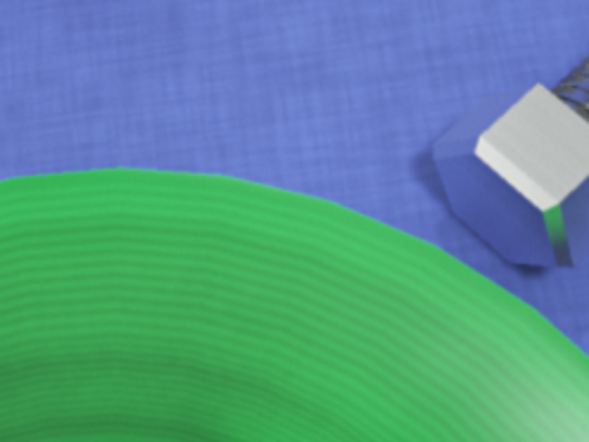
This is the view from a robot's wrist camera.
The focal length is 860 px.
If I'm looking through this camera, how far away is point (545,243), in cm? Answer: 16.2
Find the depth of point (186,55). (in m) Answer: 0.203
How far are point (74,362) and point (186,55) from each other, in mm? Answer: 77
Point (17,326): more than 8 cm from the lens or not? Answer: Yes
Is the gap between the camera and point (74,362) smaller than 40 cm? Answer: Yes
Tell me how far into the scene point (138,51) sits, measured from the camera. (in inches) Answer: 8.0
